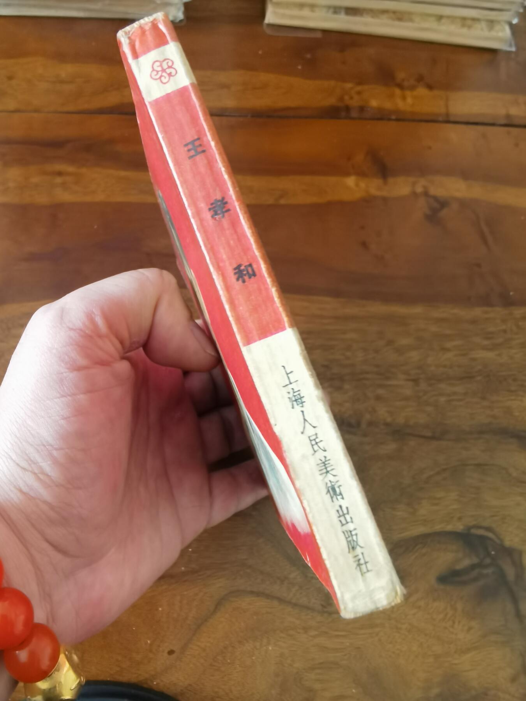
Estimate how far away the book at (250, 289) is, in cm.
15.3
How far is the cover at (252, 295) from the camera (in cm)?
15.3
